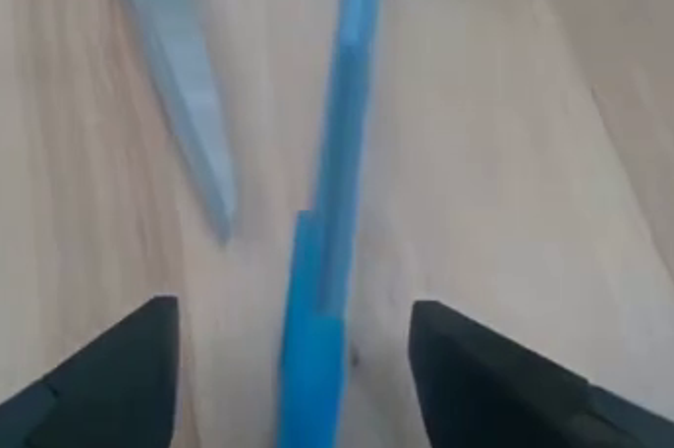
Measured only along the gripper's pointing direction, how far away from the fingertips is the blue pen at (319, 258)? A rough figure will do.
About 2 centimeters.
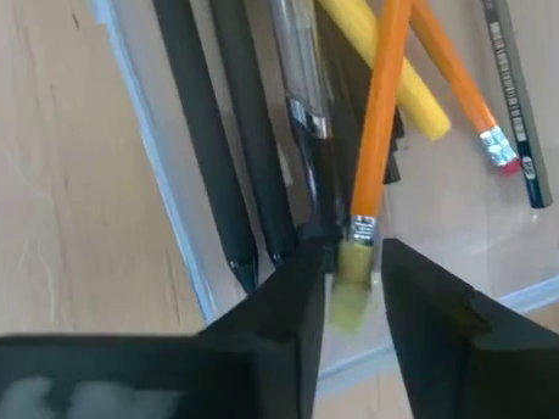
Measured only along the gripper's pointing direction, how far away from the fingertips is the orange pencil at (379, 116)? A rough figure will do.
About 1 centimeter.
